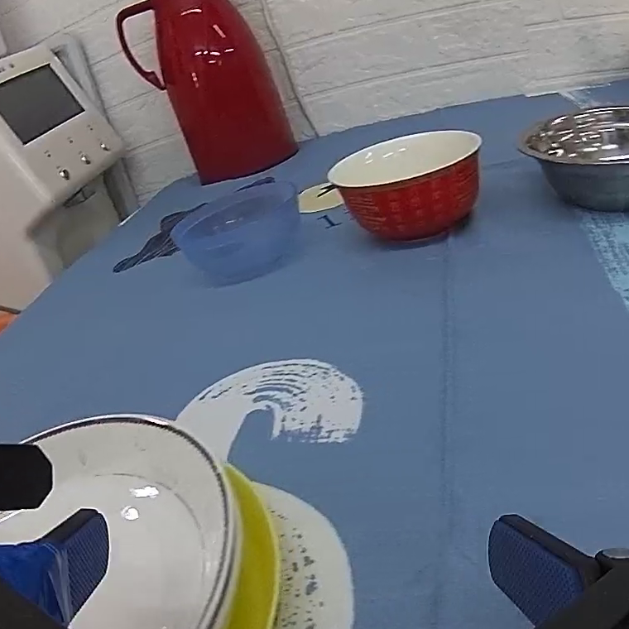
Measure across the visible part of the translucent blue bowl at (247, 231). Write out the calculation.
True size ≈ 8.7 cm
Edges: (188, 260), (298, 210)
Size in pixels = √((298 - 188)² + (260 - 210)²) = 121 px
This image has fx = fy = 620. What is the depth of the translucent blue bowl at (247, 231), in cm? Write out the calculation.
Depth = focal length · true size / size in pixels = 620 · 8.7 / 121 = 44.6 cm
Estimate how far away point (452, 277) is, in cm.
35.6
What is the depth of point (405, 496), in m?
0.23
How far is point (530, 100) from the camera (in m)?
0.69
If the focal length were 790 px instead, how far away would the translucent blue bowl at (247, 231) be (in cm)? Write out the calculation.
Depth = focal length · true size / size in pixels = 790 · 8.7 / 121 = 56.8 cm
